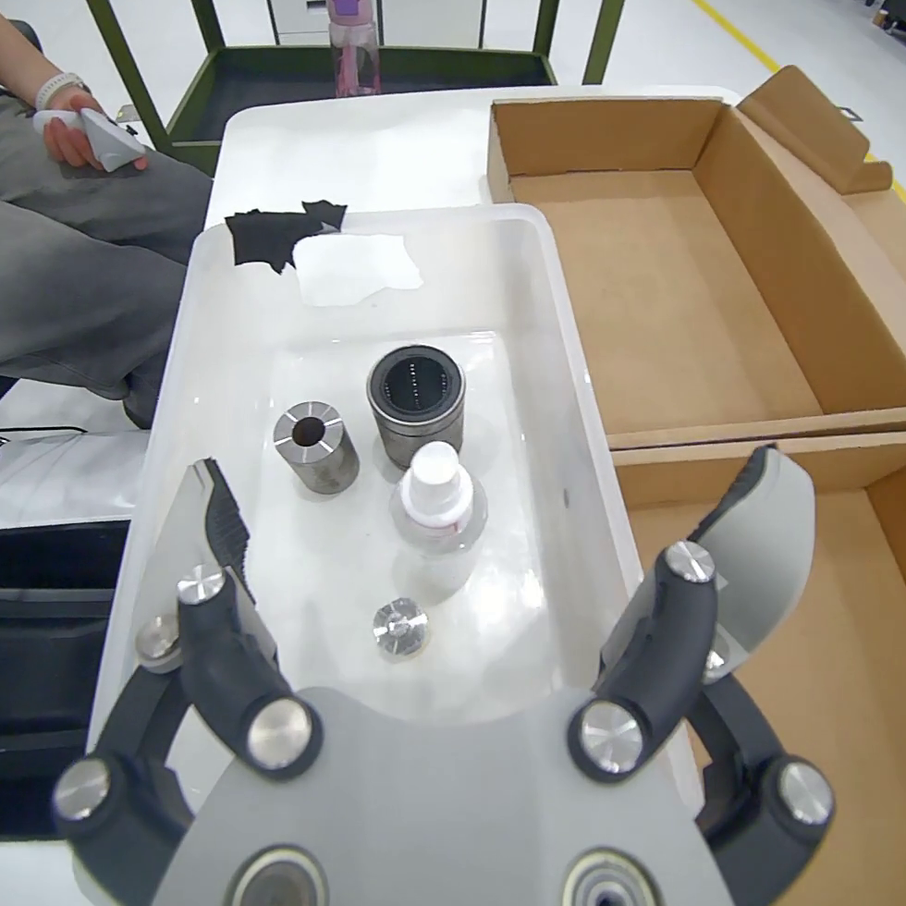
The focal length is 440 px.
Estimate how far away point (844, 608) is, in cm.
24.6
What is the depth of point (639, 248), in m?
0.375
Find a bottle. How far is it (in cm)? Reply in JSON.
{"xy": [351, 0], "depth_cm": 61.1}
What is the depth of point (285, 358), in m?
0.325
